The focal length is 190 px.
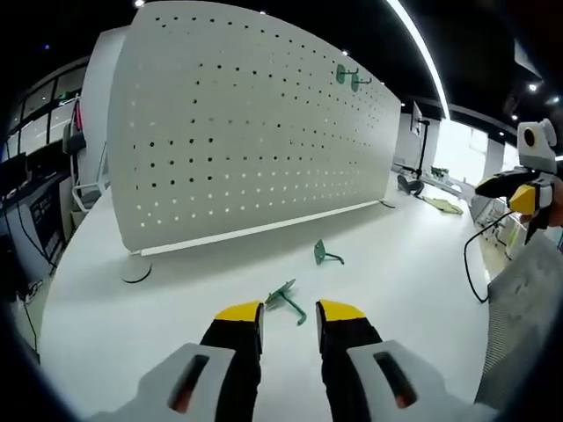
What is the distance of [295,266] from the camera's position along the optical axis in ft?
0.81

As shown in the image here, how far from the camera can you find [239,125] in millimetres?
226

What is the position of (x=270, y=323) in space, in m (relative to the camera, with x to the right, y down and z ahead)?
(-0.015, 0.106, 0.159)

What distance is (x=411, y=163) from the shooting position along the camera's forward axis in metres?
4.07

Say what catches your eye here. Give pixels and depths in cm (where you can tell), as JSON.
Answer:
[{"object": "white table", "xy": [176, 290], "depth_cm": 17.3}, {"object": "long light strip", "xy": [426, 54]}, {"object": "pegboard", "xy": [246, 132], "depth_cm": 23.6}]

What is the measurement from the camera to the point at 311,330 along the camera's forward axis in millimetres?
157

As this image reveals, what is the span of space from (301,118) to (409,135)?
5506mm

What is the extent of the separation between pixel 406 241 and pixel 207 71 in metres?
0.47

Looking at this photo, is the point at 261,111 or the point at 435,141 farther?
the point at 435,141

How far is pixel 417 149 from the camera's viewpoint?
12.840 ft

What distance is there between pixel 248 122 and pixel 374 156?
376 mm

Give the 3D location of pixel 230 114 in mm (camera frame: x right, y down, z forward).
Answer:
(-73, -133, 212)

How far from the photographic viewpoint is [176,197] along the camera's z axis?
214 millimetres

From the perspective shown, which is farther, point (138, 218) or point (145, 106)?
point (138, 218)

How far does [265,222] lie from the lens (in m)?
0.32

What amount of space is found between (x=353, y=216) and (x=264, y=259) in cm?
27.5

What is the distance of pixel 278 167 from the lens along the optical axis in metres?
0.29
